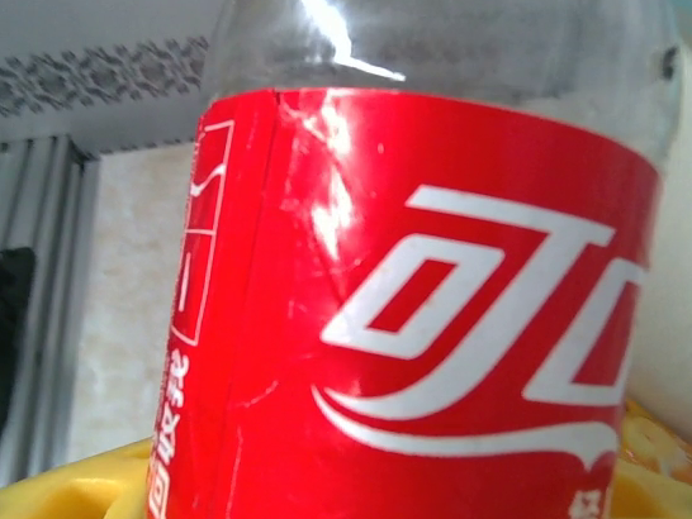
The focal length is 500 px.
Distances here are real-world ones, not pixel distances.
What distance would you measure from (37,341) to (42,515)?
42.8 cm

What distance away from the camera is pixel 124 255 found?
494mm

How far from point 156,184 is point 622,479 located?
0.58 m

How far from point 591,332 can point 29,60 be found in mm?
692

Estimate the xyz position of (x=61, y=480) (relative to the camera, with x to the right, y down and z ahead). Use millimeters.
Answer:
(-40, 31, 69)

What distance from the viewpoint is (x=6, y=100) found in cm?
59.3

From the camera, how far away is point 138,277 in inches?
18.68

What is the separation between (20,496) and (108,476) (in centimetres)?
1.1

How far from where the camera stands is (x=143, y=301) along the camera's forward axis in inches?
17.86

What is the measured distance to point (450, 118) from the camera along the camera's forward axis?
0.04 metres

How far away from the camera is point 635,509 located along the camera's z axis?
6.3cm

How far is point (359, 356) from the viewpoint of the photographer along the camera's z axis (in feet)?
0.15

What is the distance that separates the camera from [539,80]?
50mm

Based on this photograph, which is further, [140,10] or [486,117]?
[140,10]

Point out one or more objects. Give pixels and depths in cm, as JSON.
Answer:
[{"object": "red label", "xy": [418, 336], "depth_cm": 4.5}]

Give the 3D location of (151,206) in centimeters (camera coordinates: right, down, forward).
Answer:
(-21.4, -5.8, 54.5)

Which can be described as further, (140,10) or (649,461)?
(140,10)

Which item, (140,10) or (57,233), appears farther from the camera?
(140,10)
